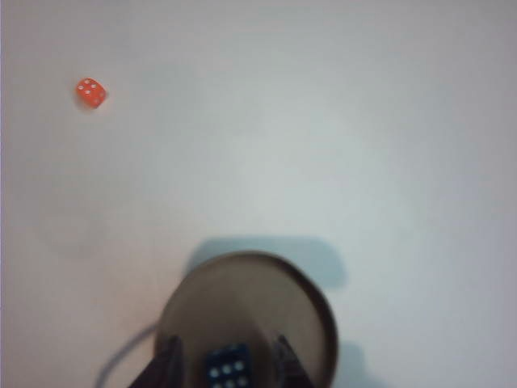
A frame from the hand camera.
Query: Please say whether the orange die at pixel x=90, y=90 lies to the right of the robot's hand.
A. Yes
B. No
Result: B.
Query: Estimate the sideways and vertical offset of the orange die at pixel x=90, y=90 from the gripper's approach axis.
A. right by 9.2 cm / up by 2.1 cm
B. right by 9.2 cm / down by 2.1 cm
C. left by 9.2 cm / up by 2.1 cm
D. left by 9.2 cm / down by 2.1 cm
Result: C.
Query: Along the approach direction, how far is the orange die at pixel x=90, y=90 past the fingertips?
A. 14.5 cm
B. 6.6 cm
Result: A.
